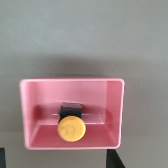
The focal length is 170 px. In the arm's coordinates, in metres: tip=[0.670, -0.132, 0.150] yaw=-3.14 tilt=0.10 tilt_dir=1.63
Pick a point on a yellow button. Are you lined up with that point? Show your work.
Yellow button: pixel (71, 128)
Spot straight below the gripper: (60, 120)
Error right in the image ≈ 0.015 m
Error up in the image ≈ -0.009 m
Image right, in the arm's axes = (cos(yaw), sin(yaw)) = (cos(-3.14), sin(-3.14)) = (-1.000, -0.002)
Image up, in the arm's axes = (-sin(yaw), cos(yaw)) = (0.002, -1.000)
Move = error right × image right + error up × image up = 0.015 × (-1.000, -0.002) + (-0.009) × (0.002, -1.000) = (-0.015, 0.009) m
Goal = tip + move = (0.670, -0.132) + (-0.015, 0.009) = (0.655, -0.123) m
Length of the move = √((-0.015)² + 0.009²) = 0.017 m
Lined up (within 0.02 m)? 0.017 < 0.02, so yes
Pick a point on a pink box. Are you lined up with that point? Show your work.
Pink box: pixel (26, 117)
Spot straight below the gripper: (60, 120)
Error right in the image ≈ -0.050 m
Error up in the image ≈ 0.001 m
Image right, in the arm's axes = (cos(yaw), sin(yaw)) = (cos(-3.14), sin(-3.14)) = (-1.000, -0.002)
Image up, in the arm's axes = (-sin(yaw), cos(yaw)) = (0.002, -1.000)
Move = error right × image right + error up × image up = -0.050 × (-1.000, -0.002) + 0.001 × (0.002, -1.000) = (0.050, -0.001) m
Goal = tip + move = (0.670, -0.132) + (0.050, -0.001) = (0.720, -0.133) m
Length of the move = √(0.050² + (-0.001)²) = 0.050 m
Lined up (within 0.02 m)? 0.050 ≥ 0.02, so no
